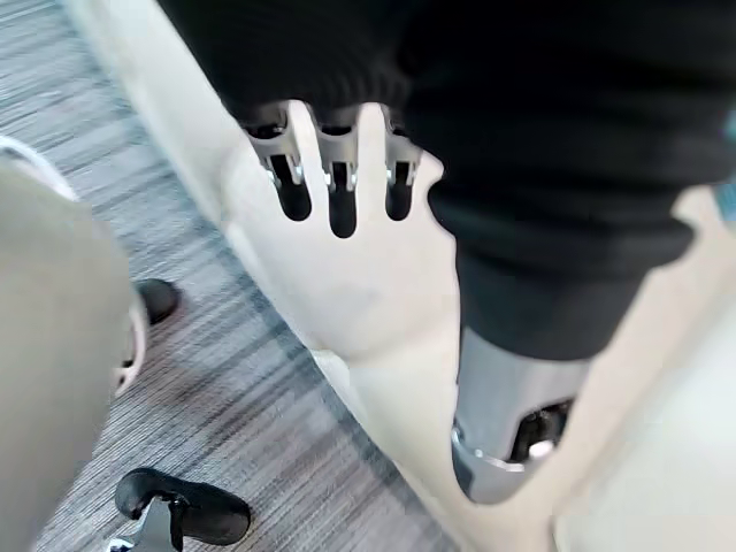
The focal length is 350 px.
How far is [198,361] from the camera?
0.568m

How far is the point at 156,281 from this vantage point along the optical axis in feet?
1.863

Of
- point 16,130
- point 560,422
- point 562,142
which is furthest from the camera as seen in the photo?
point 16,130

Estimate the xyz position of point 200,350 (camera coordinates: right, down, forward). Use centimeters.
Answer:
(-29.2, 10.6, 57.1)

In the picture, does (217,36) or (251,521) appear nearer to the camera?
(217,36)

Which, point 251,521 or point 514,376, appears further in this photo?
point 251,521

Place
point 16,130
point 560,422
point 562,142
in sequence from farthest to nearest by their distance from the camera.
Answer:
1. point 16,130
2. point 560,422
3. point 562,142

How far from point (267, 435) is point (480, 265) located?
0.625 metres

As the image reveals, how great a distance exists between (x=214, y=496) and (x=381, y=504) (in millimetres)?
286

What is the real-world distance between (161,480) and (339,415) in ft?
0.946

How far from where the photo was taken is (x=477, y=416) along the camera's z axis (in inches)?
2.98

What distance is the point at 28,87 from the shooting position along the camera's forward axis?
1.800 feet

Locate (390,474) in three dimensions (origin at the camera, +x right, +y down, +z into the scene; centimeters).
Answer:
(2.2, 35.6, 65.8)

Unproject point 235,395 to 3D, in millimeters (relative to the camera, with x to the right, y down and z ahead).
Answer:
(-241, 183, 584)

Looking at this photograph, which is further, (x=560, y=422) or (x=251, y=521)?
(x=251, y=521)

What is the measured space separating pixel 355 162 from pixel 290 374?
528 millimetres

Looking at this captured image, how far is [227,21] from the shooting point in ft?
0.198

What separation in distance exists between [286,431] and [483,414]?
0.602m

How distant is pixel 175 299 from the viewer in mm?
574

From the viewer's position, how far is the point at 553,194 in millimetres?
53

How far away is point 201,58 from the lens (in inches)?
2.80

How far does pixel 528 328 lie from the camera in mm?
61

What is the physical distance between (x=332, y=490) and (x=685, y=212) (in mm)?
664
